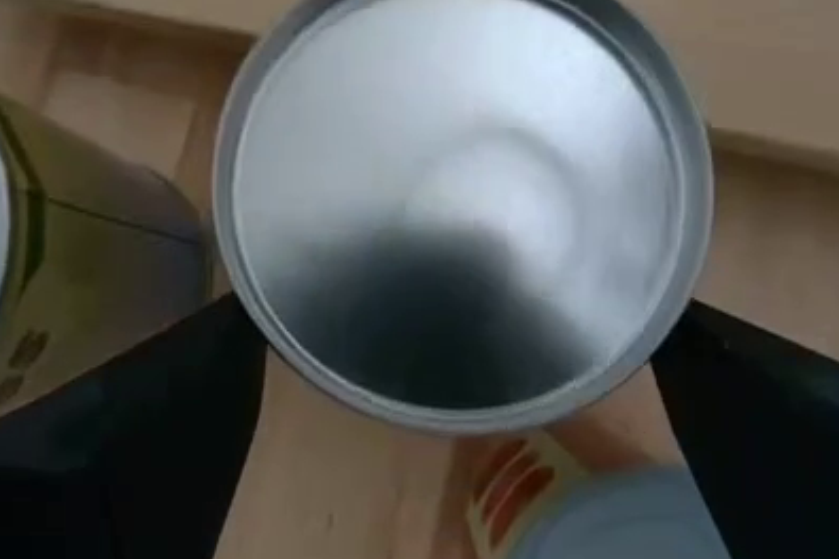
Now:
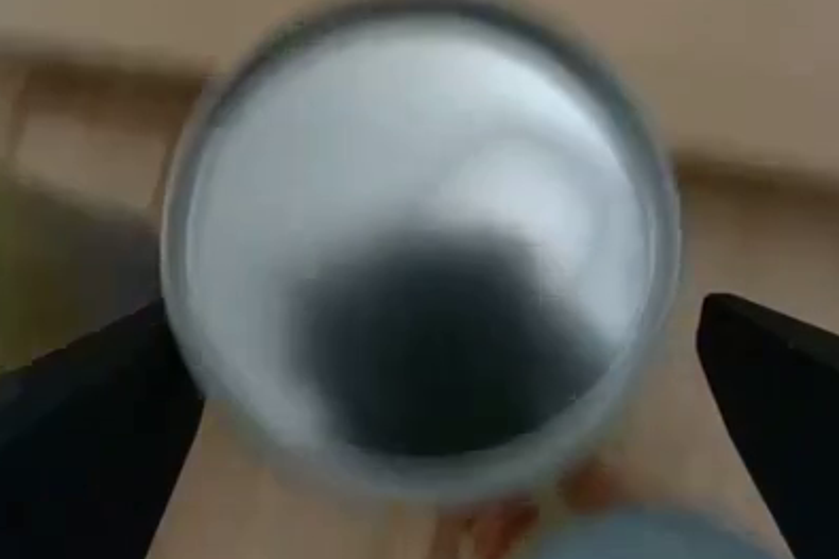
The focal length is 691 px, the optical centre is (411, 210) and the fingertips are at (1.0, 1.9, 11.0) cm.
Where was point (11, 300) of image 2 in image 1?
[57, 239]
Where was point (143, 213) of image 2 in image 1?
[171, 171]
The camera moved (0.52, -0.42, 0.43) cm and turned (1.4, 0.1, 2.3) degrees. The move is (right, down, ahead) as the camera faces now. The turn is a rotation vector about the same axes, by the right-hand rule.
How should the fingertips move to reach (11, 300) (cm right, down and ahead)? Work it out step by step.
Same point in image 1: (57, 239)
Lens distortion: small
Corrected for the turn = (57, 239) rotated by (-1.4, -0.1, -2.3) degrees = (57, 270)
Shift in x = 57 - 11 = 46 px
Pixels from centre = 57 - 411 = -354 px
Depth = (focal length * move right - pixels from centre * move ahead) / shift = (691 * 0.52 - (-354) * 0.43) / 46 = (359.32 - (-152.22)) / 46 = 511.54 / 46 = 11.1 cm
Right of the camera = (x - centre x) * depth / focal length = (11 - 411) * 11.1 / 691 = -6.4 cm
Down from the camera = (y - centre y) * depth / focal length = (300 - 210) * 11.1 / 691 = 1.4 cm
From the fingertips = (right, down, depth) - fingertips = (-6.4, 1.4, 11.1) - (1.0, 1.9, 11.0) = (-7.4, -0.5, 0.1) cm
Between the fingers? no
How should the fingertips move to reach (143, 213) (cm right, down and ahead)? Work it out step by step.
Same point in image 1: (171, 171)
Lens distortion: small
Corrected for the turn = (171, 171) rotated by (-1.4, -0.1, -2.3) degrees = (169, 198)
Shift in x = 169 - 143 = 26 px
Pixels from centre = 169 - 411 = -242 px
Depth = (focal length * move right - pixels from centre * move ahead) / shift = (691 * 0.52 - (-242) * 0.43) / 26 = (359.32 - (-104.06)) / 26 = 463.38 / 26 = 17.8 cm
Right of the camera = (x - centre x) * depth / focal length = (143 - 411) * 17.8 / 691 = -6.9 cm
Down from the camera = (y - centre y) * depth / focal length = (213 - 210) * 17.8 / 691 = 0.1 cm
From the fingertips = (right, down, depth) - fingertips = (-6.9, 0.1, 17.8) - (1.0, 1.9, 11.0) = (-7.9, -1.8, 6.8) cm
Between the fingers? no
